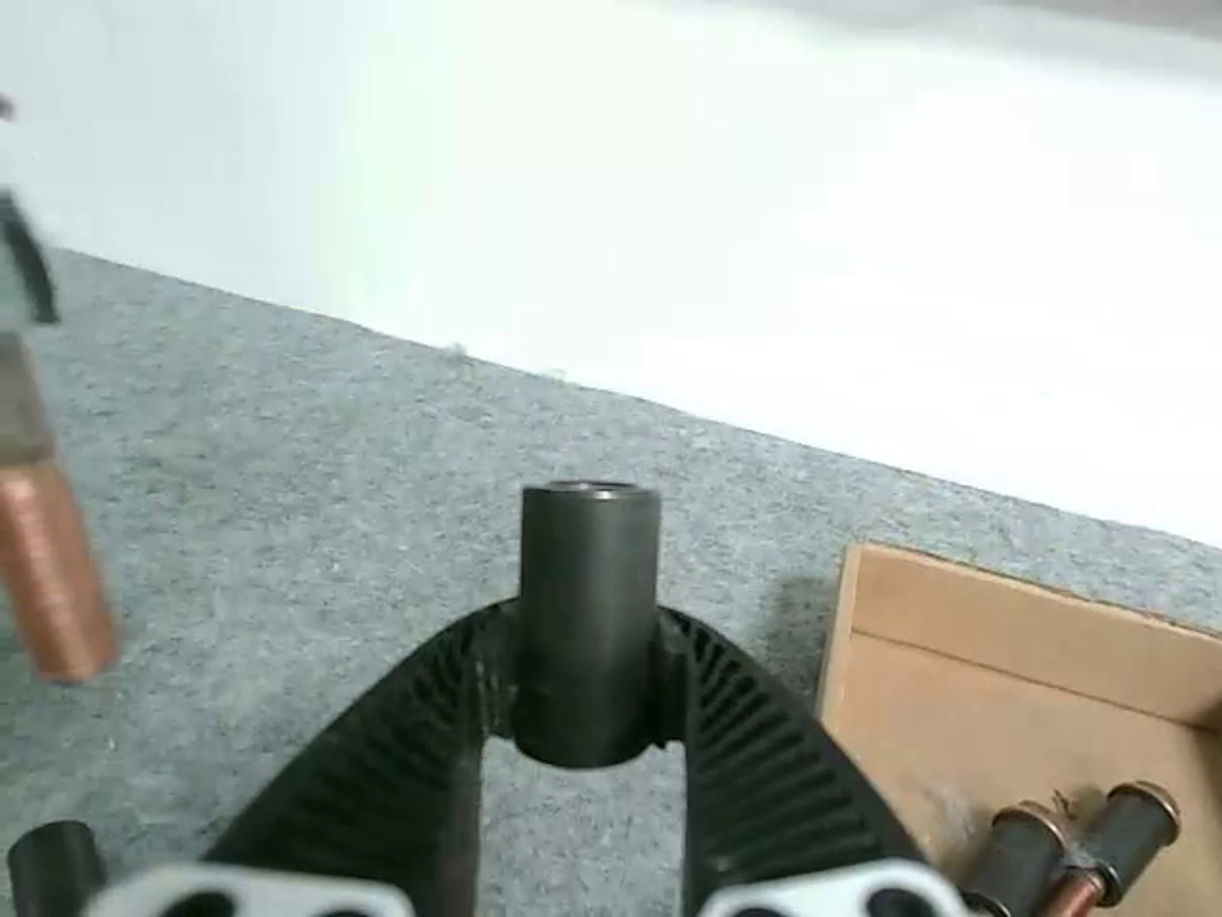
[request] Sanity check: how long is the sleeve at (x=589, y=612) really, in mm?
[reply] 38 mm
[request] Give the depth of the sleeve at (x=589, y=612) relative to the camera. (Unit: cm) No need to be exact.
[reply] 12 cm
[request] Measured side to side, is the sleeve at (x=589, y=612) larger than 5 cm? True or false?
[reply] false
